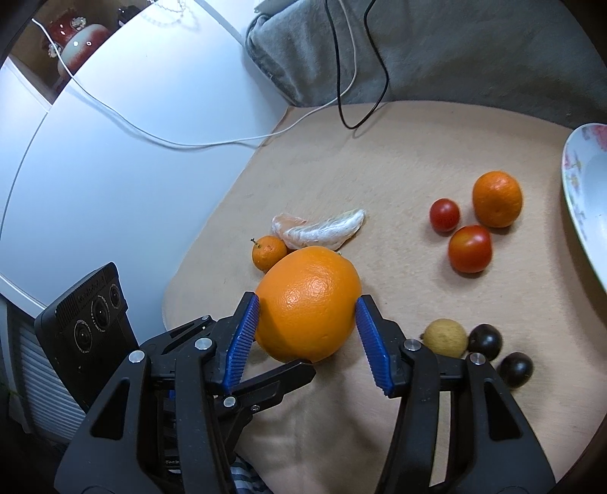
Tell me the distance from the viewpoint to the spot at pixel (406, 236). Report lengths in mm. 175 mm.
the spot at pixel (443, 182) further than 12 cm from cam Yes.
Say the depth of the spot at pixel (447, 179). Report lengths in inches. 6.8 in.
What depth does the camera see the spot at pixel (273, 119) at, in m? 0.416 m.
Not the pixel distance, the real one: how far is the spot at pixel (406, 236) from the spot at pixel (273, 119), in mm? 365 mm.
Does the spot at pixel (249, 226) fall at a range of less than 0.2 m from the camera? No.
